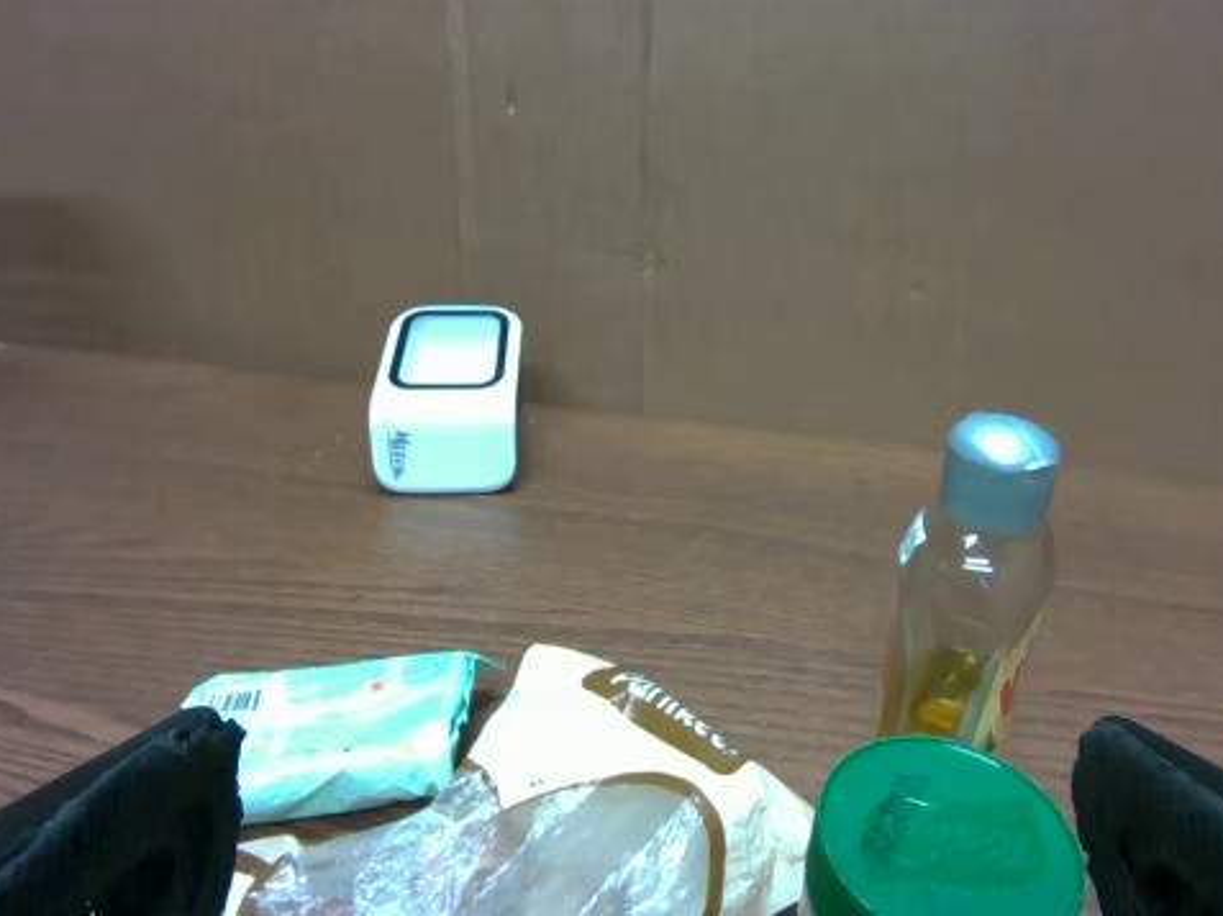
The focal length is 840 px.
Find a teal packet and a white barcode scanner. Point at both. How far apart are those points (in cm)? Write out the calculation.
Teal packet: pixel (352, 724), depth ≈ 31.2 cm
White barcode scanner: pixel (447, 373), depth ≈ 52.6 cm
Gap across the image ≈ 15.4 cm
Depth gap = 52.6 - 31.2 = 21.4 cm
Total distance = sqrt(gap across the image^2 + depth gap^2) = sqrt(15.4^2 + 21.4^2) = 26.4 cm
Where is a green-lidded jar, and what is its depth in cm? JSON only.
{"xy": [944, 837], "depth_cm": 20.6}
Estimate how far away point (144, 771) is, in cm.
7.6
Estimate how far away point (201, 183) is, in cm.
66.9
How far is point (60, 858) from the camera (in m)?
0.064
